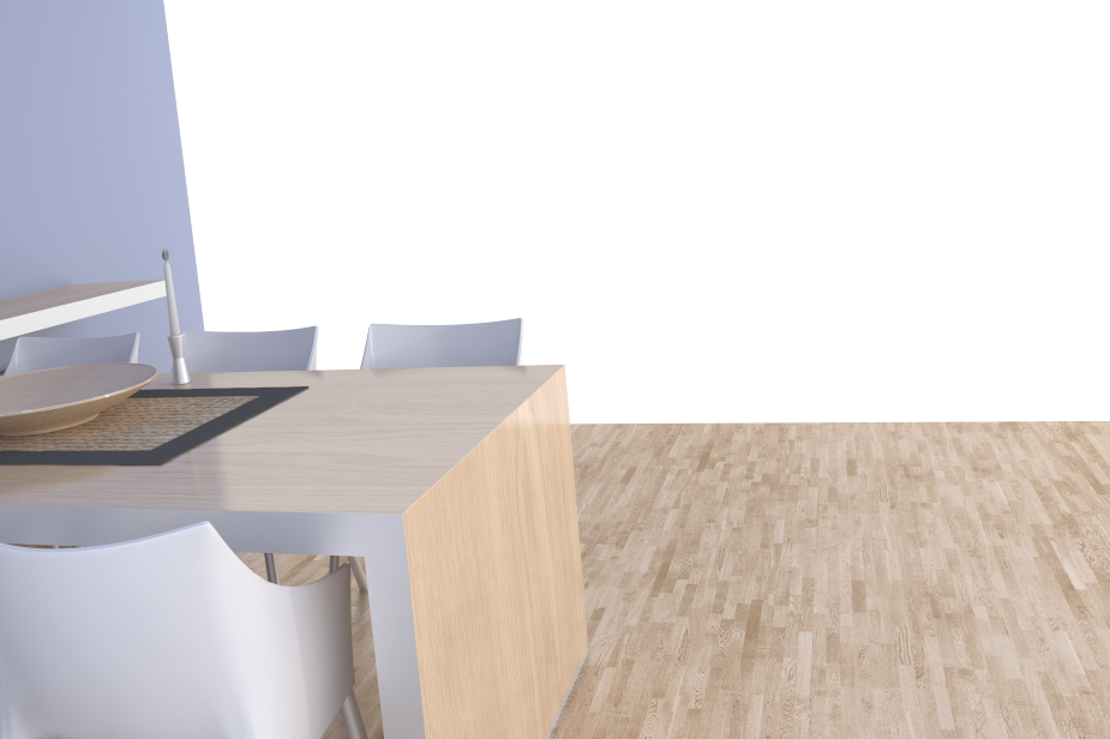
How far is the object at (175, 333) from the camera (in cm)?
267.8
